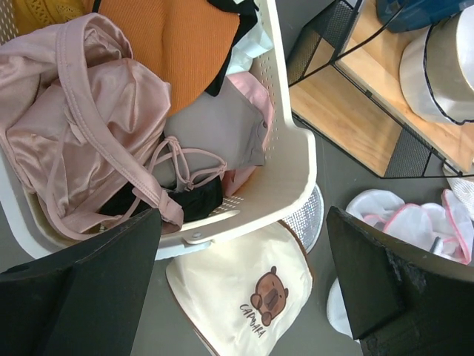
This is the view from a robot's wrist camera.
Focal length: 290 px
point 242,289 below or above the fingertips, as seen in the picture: Below.
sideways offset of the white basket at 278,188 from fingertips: 4 cm right.
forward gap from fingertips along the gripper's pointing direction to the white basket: 12 cm.
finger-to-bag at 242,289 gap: 21 cm.
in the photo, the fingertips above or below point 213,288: Above.
